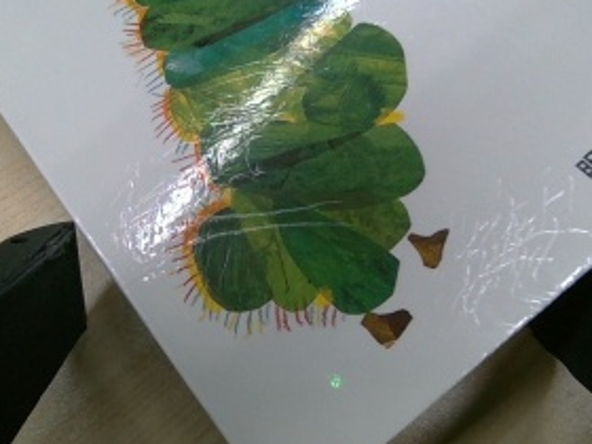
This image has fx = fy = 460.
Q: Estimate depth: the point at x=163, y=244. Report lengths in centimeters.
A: Estimated at 8.4 cm.
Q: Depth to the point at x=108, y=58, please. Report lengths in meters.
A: 0.094 m, roughly.
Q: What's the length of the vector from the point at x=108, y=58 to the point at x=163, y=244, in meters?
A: About 0.043 m, straight-line.
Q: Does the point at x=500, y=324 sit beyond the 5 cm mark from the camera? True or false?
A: true
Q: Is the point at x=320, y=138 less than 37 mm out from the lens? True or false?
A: false
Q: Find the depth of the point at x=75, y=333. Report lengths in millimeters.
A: I'd say 88 mm.
